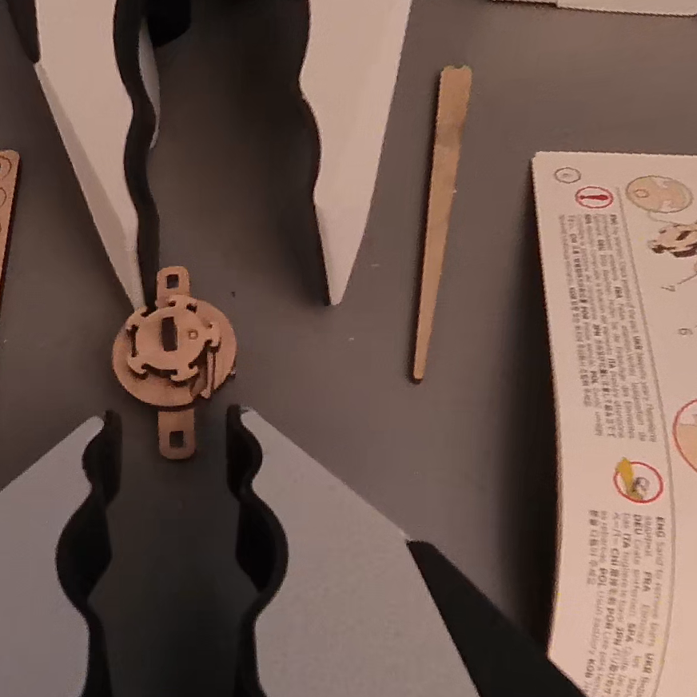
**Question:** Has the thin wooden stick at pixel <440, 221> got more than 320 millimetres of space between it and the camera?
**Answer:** No

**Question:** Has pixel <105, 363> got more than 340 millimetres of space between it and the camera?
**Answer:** No

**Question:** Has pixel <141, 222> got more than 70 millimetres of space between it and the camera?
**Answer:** Yes

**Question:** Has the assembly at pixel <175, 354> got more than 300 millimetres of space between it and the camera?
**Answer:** No

